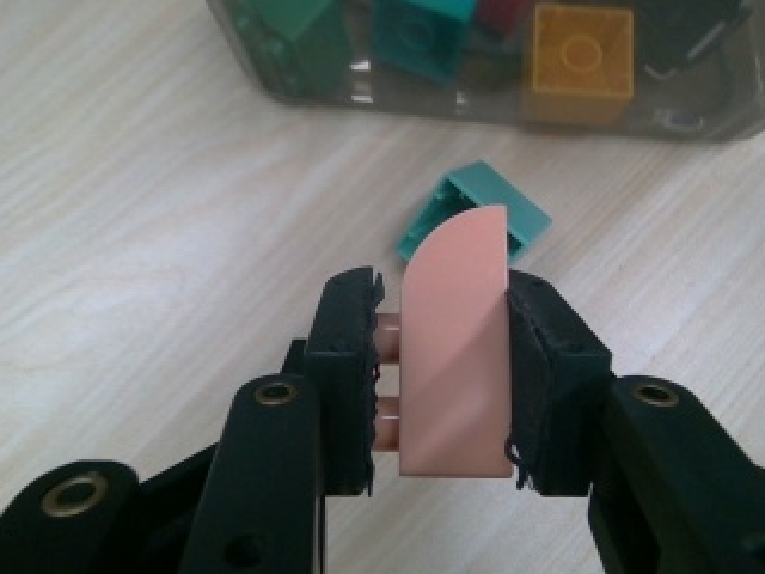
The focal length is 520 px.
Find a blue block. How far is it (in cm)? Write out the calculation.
Pixel: (419, 27)
Endpoints: (374, 37), (462, 42)
Size in pixels = sqrt((462 - 374)**2 + (42 - 37)**2) = 88 px
Actual size ~ 2.5 cm
Distance = focal length * actual size / size in pixels = 520 * 2.5 / 88 = 14.8 cm
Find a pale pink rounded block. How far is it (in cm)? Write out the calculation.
Pixel: (455, 312)
Endpoints: (455, 216), (455, 474)
Size in pixels = 474 - 216 = 258 px
Actual size ~ 5.2 cm
Distance = focal length * actual size / size in pixels = 520 * 5.2 / 258 = 10.5 cm
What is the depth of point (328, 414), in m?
0.080
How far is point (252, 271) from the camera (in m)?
0.174
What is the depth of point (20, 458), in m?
0.158
